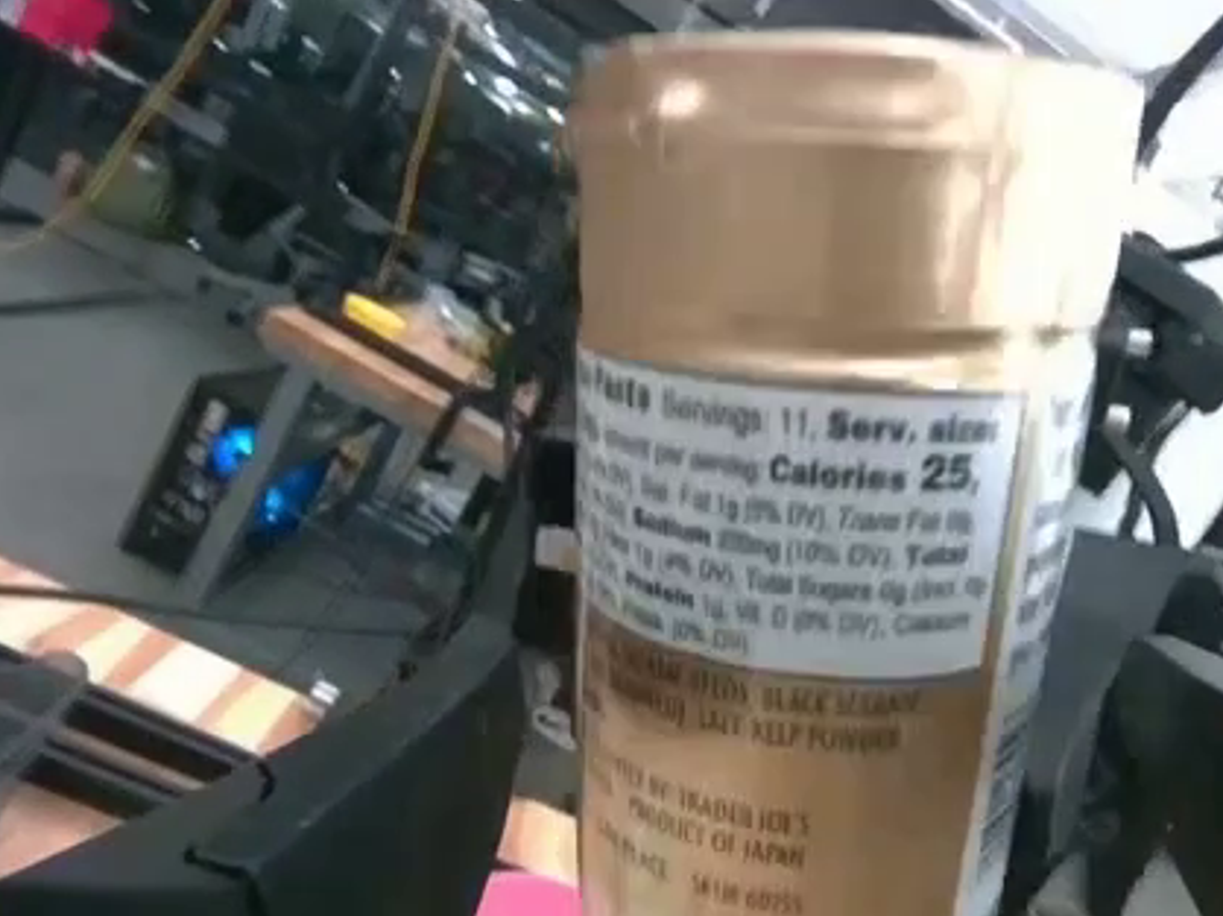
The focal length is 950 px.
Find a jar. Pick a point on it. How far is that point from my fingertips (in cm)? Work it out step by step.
Where the fingertips would meet: pixel (839, 686), depth ≈ 11.0 cm
Jar: pixel (806, 513), depth ≈ 8.9 cm
Ahead = object depth - fingertip depth = 8.9 - 11.0 = -2.1 cm
Right of the fingertips ≈ -0.5 cm
Down from the fingertips ≈ -2.0 cm
Straight-line distance = sqrt(ahead^2 + right^2 + down^2) = sqrt((-2.1)^2 + (-0.5)^2 + (-2.0)^2) = 2.9 cm
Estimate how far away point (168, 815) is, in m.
0.065
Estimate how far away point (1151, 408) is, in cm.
27.6
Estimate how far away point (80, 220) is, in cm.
438.5
